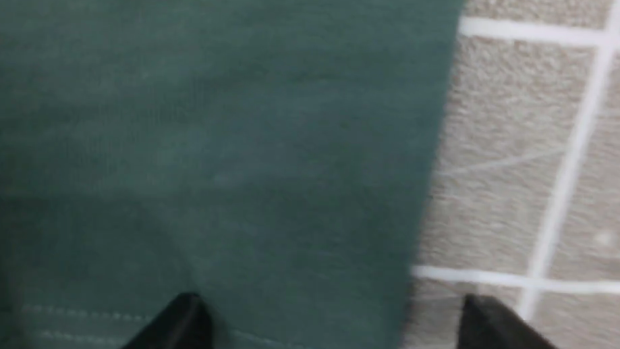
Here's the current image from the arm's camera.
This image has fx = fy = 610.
distance camera to the checked cloth at pixel (291,162) (cm) = 11
pixel (420,83) depth value (cm) = 10
pixel (51,78) z-depth (cm) = 10
